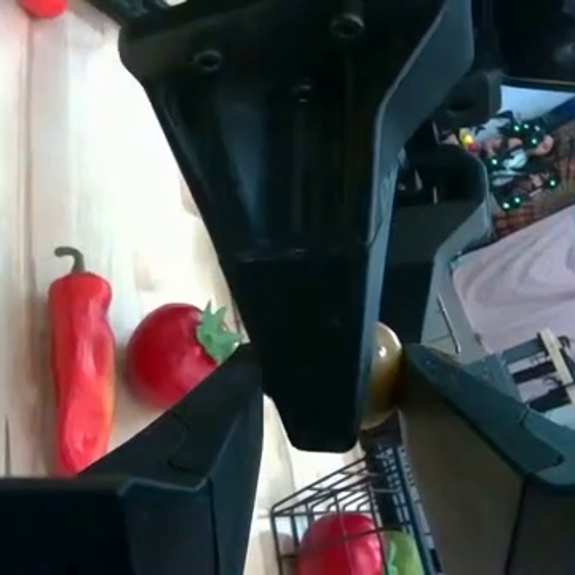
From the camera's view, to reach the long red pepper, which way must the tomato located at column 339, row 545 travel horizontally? Left
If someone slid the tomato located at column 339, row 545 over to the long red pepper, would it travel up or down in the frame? Up
